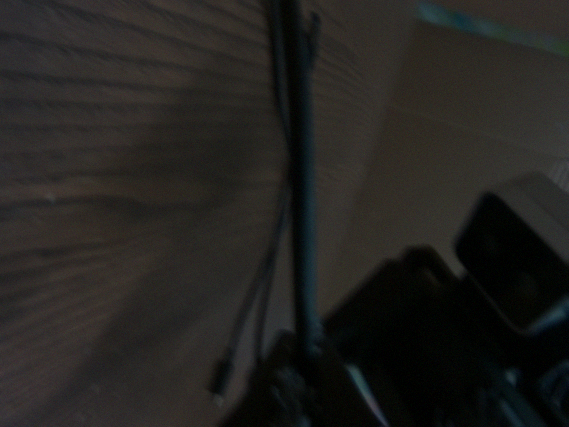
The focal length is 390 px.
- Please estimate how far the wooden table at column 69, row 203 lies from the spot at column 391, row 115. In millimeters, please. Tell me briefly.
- 947 millimetres
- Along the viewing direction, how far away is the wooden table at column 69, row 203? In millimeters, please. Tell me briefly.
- The camera is 107 millimetres from the wooden table at column 69, row 203.
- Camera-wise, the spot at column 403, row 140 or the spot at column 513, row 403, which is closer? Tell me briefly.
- Going with the spot at column 513, row 403.
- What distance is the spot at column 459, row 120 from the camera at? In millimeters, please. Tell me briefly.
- Estimated at 917 millimetres.
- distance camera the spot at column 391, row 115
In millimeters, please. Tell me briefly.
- Roughly 960 millimetres.
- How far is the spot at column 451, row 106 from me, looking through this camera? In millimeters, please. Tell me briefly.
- About 918 millimetres from the camera.
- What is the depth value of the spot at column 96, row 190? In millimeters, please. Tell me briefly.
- Roughly 115 millimetres.
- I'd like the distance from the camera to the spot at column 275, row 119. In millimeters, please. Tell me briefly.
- 233 millimetres.
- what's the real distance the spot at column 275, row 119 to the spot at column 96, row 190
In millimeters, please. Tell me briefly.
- It comes to 138 millimetres.
